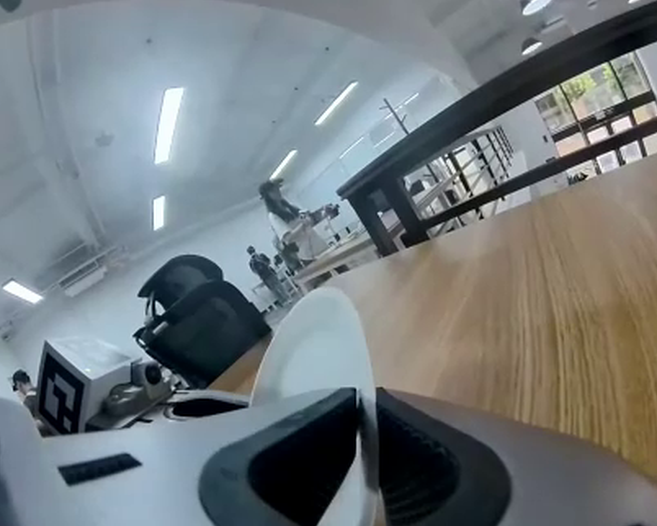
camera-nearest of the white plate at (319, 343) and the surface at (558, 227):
The white plate at (319, 343)
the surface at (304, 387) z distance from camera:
158 mm
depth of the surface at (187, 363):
740 mm
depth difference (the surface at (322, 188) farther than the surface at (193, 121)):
2672 mm
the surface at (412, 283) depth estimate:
422 mm
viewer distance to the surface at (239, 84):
3442 mm
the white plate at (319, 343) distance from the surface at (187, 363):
798 mm
